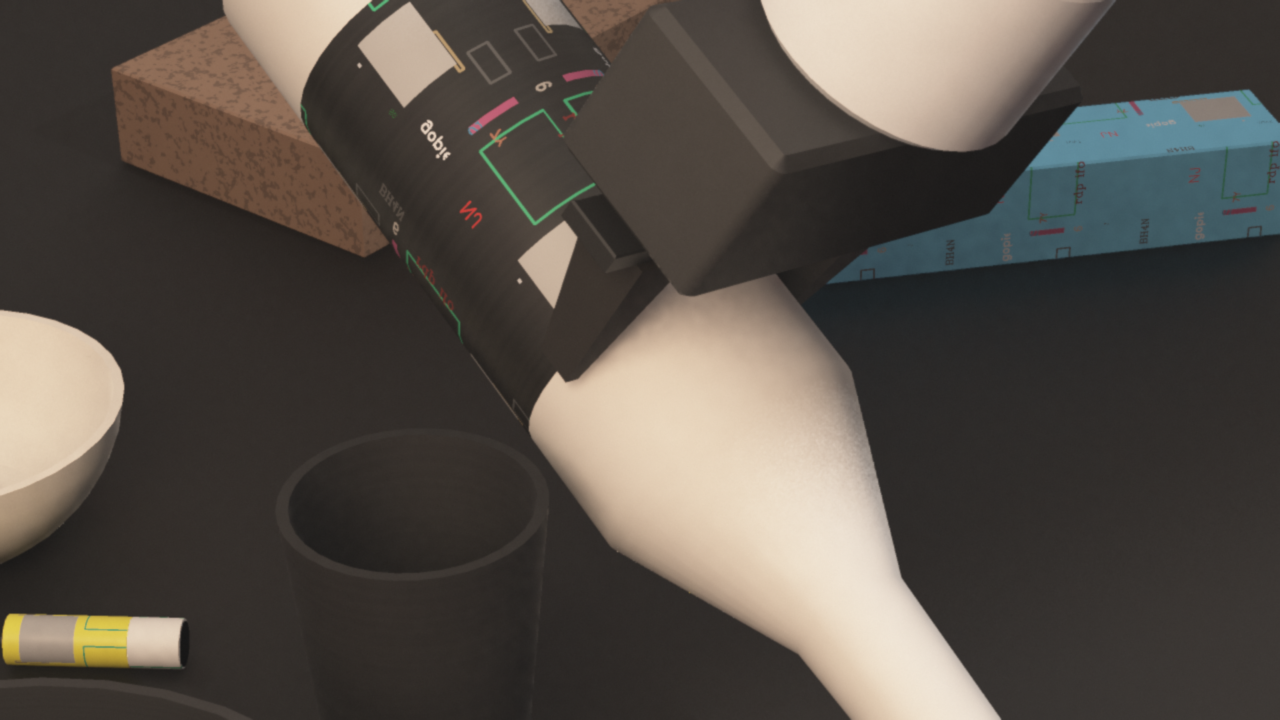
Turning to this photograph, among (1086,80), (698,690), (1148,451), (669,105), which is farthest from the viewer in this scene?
(1086,80)

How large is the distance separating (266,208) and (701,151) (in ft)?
1.37

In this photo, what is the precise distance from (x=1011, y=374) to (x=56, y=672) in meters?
0.32

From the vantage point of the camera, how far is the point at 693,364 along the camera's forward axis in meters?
0.71

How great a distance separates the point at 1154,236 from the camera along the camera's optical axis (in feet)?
3.31

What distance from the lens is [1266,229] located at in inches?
40.06

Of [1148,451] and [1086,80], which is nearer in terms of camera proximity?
[1148,451]

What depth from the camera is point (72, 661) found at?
2.645 feet

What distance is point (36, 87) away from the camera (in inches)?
44.68

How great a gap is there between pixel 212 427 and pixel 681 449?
0.853ft

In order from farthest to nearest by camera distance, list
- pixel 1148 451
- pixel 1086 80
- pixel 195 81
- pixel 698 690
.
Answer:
pixel 1086 80 → pixel 195 81 → pixel 1148 451 → pixel 698 690

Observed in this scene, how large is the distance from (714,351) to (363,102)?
0.12 metres

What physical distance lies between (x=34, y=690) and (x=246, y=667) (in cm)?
16.4

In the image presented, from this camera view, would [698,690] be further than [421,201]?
Yes

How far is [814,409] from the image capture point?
71.3 centimetres

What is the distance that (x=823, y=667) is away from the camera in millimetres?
711

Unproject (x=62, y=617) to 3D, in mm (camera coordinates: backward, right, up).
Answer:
(-809, -161, -72)

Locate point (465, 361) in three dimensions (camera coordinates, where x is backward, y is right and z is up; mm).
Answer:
(-953, -57, 0)

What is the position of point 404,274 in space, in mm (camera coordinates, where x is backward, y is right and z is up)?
(-1003, -82, 30)

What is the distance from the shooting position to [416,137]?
2.433ft

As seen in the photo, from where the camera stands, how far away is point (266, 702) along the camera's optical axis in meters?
0.80

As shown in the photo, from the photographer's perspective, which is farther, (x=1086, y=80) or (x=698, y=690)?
(x=1086, y=80)

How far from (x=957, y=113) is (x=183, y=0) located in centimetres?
62.2
